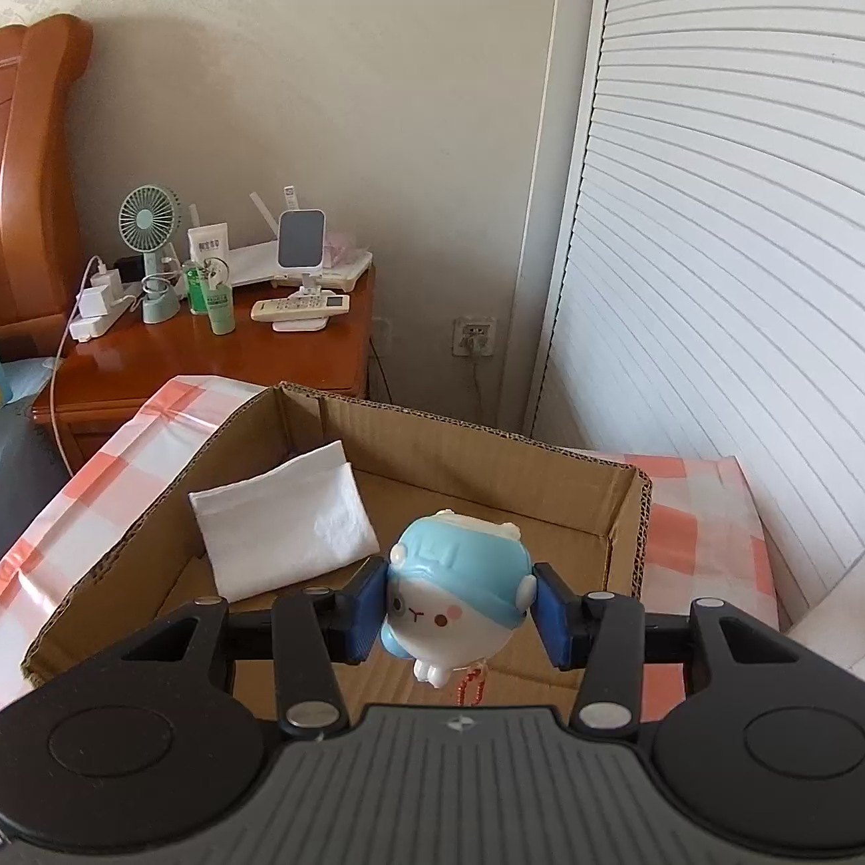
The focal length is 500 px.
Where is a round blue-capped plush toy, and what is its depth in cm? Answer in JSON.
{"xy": [460, 575], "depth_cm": 12.5}
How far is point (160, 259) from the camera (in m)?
0.610
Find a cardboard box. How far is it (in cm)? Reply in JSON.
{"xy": [582, 512], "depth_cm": 31.2}
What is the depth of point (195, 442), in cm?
38.0
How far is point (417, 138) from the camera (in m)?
0.714
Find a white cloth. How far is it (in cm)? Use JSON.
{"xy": [283, 527], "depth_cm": 27.1}
